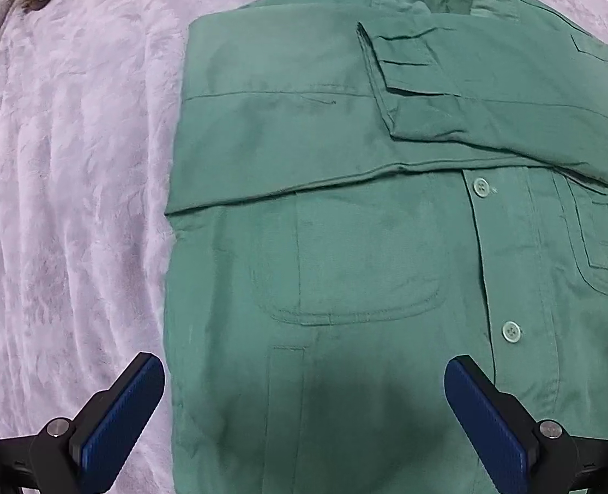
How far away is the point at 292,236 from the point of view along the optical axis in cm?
23.1

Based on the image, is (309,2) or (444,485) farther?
(309,2)

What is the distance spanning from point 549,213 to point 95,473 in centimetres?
30.6

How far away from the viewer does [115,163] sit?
0.885ft

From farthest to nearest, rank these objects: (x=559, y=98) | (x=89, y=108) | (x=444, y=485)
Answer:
(x=89, y=108) > (x=559, y=98) > (x=444, y=485)

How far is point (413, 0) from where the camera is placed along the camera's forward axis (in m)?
0.259

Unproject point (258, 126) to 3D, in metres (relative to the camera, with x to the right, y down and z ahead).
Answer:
(-0.034, -0.092, 0.246)

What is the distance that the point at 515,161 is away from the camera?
22.7 centimetres

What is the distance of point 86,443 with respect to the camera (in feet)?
0.189

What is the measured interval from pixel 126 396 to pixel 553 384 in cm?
25.5

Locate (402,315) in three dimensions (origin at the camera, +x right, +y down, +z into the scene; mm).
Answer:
(64, 44, 208)

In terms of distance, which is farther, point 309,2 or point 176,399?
point 309,2

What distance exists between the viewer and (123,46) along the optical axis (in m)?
0.304

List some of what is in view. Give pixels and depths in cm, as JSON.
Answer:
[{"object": "purple blanket", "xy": [53, 187], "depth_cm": 27.7}, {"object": "green shirt", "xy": [408, 268], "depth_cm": 21.6}]

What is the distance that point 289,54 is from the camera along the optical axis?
0.844 ft

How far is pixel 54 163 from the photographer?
11.16 inches

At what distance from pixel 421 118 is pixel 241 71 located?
0.503 feet

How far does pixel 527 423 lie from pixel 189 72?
1.063 feet
